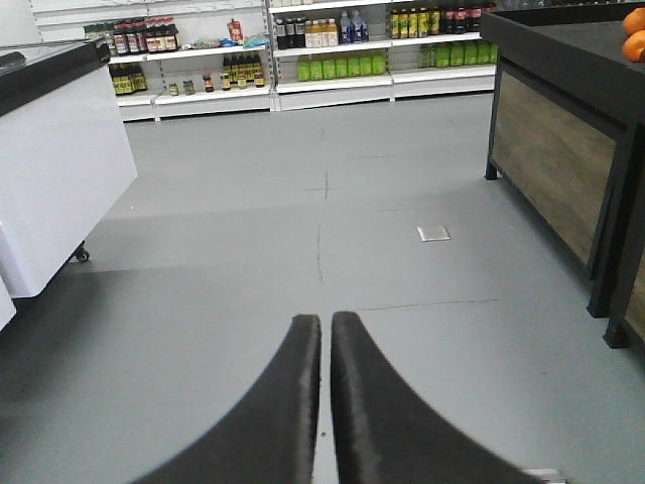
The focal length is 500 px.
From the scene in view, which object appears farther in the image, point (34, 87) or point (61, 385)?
point (61, 385)

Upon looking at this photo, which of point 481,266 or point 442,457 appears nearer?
point 442,457

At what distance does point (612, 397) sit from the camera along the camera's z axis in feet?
4.093

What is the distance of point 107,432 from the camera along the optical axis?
129.5 cm

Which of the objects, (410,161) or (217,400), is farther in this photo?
(410,161)

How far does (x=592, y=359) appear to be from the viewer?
4.492 ft

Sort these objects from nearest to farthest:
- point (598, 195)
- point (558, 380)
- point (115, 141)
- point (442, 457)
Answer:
point (442, 457) < point (558, 380) < point (598, 195) < point (115, 141)

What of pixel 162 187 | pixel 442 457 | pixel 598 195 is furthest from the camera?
pixel 162 187

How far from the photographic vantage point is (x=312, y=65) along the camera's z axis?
398.9 cm

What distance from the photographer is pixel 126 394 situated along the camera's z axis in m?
1.405

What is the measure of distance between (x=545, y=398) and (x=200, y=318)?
106.3 centimetres

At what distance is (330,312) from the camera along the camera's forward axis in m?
1.657

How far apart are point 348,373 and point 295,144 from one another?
10.398ft

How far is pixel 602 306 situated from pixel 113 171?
1.636 meters

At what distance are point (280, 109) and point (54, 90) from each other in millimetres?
2659

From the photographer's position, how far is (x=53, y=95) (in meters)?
1.418

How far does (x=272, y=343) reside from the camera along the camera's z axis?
154.3 centimetres

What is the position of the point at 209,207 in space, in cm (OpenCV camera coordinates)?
(-54.8, -9.8, 247.6)

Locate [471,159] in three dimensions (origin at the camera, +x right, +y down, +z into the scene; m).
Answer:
(0.823, -0.366, 2.730)

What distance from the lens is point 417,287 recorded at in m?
1.732

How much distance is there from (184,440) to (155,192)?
171.0 centimetres

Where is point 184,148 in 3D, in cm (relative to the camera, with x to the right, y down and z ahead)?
(-89.8, -52.1, 333.7)

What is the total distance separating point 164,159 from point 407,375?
7.596 feet
